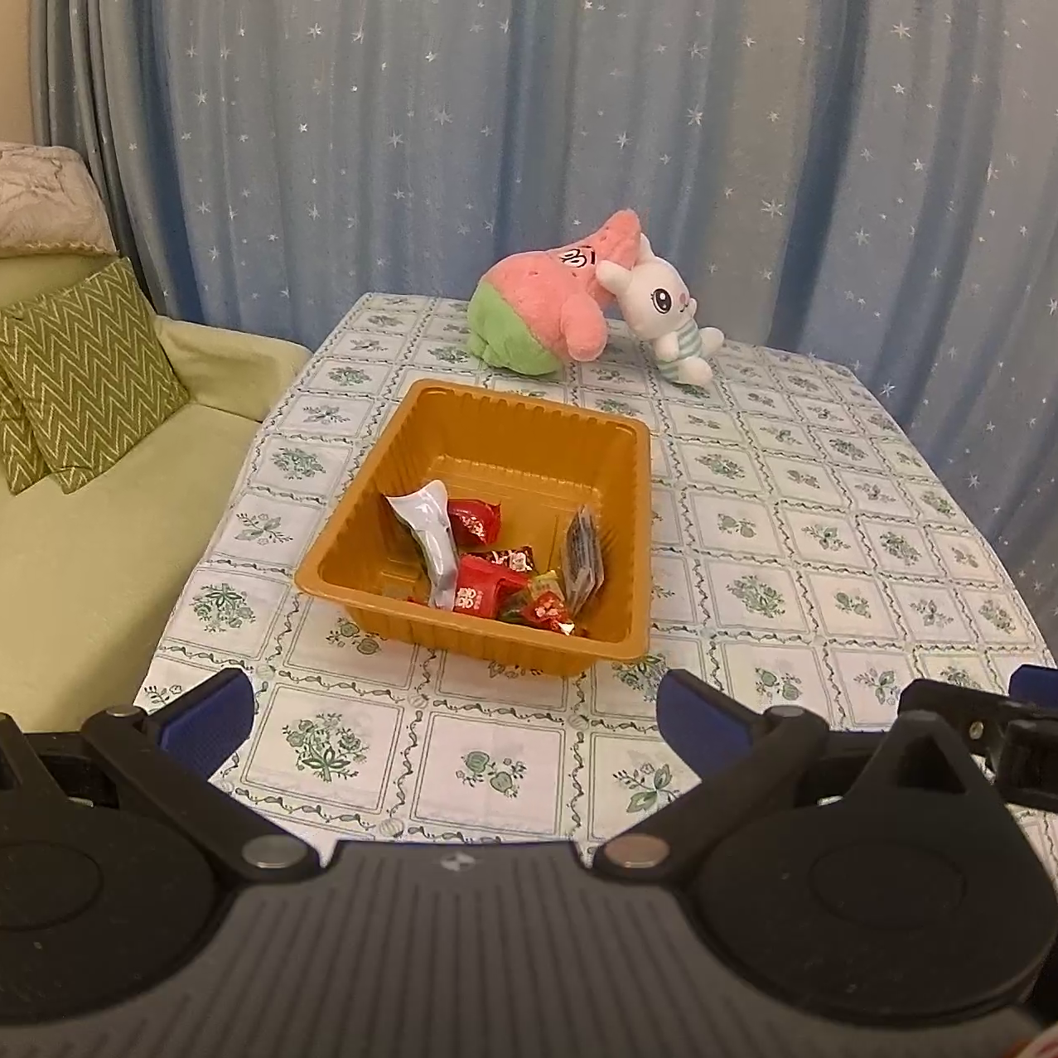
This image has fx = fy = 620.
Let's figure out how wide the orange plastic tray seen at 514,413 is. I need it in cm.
I'd say 21.3 cm.
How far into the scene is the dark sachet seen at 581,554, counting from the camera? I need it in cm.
Depth: 42.3 cm.
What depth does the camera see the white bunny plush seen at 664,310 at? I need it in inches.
Somewhere near 25.6 in.
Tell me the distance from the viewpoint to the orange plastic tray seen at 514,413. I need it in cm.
Somewhere near 53.8 cm.
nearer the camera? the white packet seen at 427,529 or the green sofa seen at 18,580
The white packet is nearer the lens.
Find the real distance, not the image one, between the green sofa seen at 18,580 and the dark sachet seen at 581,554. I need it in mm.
I get 903 mm.
